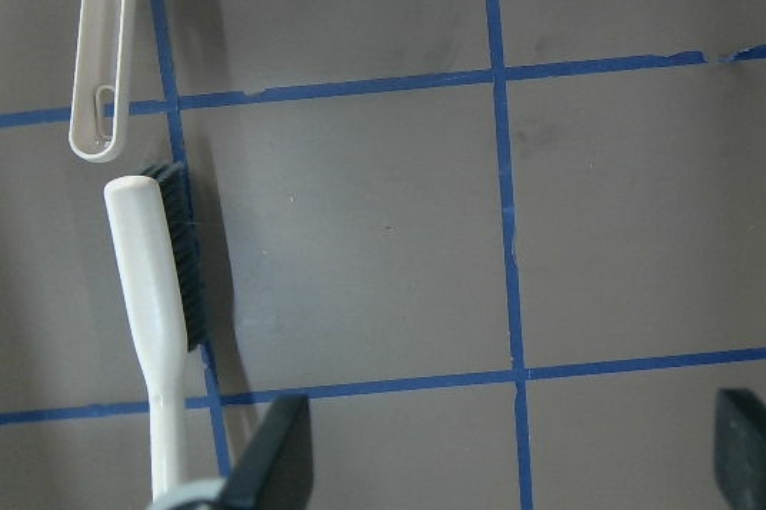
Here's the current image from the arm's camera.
The arm's lateral step to align the jaws with the brush at (153, 239) is 9 inches to the left.
Along where the gripper points, the separation between its tips and the brush at (153, 239) is 11 inches.
